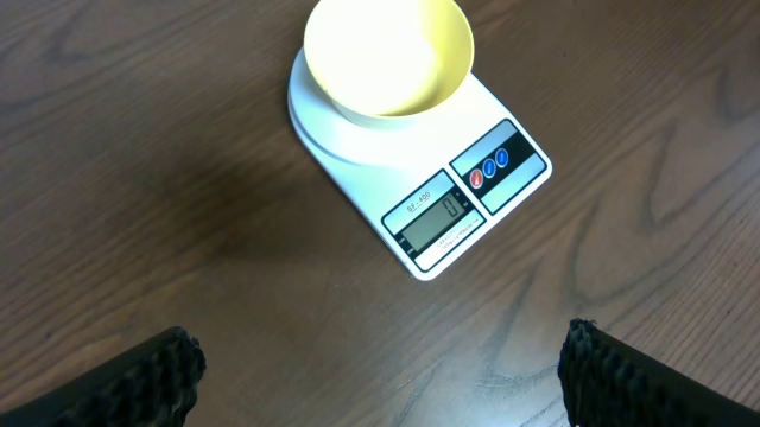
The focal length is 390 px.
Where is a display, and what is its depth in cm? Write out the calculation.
Location: (447, 209)
Endpoints: (409, 242), (457, 201)
Size in pixels = √((457 − 409)² + (242 − 201)²) = 63 px
Physical size ≈ 5.2 cm
Depth = focal length × physical size ÷ size in pixels = 390 × 5.2 ÷ 63 = 32.2 cm
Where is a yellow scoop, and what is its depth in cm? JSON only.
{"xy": [388, 48], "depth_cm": 31.4}
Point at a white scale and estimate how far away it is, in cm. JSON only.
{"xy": [434, 177], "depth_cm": 31.0}
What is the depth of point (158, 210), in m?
0.318
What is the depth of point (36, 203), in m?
0.316
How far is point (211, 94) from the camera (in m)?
0.346
